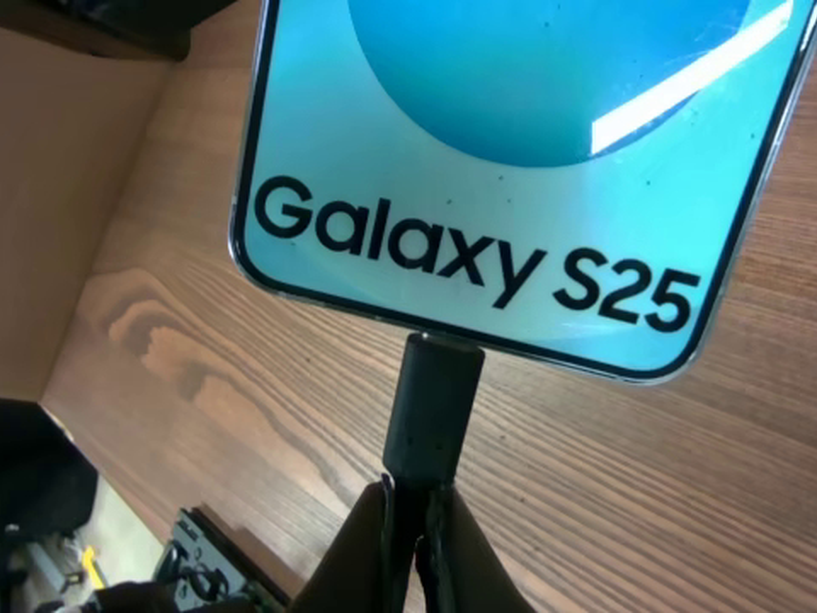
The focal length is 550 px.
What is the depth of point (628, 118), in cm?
7.0
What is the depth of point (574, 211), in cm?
7.2
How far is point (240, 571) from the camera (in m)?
0.46
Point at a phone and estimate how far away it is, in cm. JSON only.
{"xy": [511, 150], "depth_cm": 7.2}
